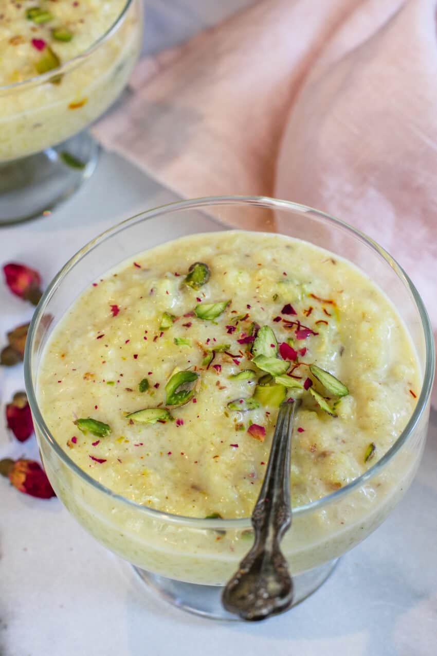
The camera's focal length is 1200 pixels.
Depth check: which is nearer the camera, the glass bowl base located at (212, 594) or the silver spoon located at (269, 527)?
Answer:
silver spoon
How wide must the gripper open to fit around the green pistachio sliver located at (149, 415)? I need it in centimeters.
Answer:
0.4
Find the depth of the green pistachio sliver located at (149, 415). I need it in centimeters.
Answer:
33.0
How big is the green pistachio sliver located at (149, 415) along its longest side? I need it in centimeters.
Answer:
1.2
